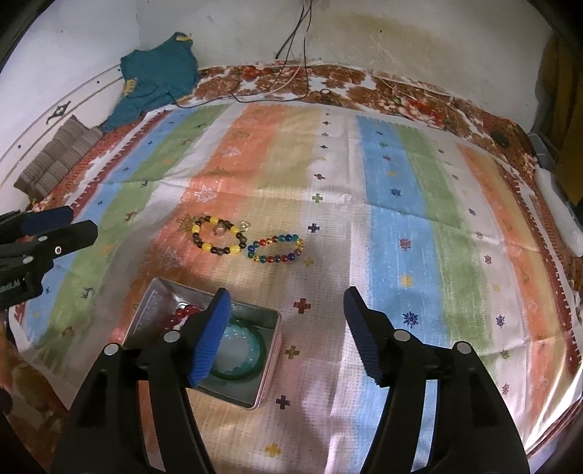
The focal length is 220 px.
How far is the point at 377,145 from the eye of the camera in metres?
0.462

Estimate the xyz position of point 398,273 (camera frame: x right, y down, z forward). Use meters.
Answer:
(0.145, 0.048, 0.276)

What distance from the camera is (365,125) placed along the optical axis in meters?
0.524

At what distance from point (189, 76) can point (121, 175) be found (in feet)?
2.033

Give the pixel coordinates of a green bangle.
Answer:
(251,354)

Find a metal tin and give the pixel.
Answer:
(153, 292)

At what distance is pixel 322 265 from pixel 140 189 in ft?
1.231

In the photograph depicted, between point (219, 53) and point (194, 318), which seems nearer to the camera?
point (194, 318)

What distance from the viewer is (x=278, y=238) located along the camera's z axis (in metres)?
0.307

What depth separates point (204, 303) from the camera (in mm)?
218

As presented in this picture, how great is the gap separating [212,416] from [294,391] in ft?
0.296

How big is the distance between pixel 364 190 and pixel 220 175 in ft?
0.852

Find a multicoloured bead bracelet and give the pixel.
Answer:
[277,249]

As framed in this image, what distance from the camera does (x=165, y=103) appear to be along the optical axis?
644 mm

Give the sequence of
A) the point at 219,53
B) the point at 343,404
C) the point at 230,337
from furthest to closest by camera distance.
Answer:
the point at 219,53 > the point at 230,337 > the point at 343,404

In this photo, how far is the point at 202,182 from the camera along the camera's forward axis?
37.6 cm

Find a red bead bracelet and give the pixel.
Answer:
(180, 314)

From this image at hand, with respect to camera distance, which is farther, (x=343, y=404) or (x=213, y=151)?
(x=213, y=151)

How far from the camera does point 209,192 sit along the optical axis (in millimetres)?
363

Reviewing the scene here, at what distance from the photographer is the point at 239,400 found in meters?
0.182

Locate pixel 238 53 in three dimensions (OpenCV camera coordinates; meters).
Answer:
(-0.241, -0.846, 0.745)

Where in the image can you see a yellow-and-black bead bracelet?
[217,235]
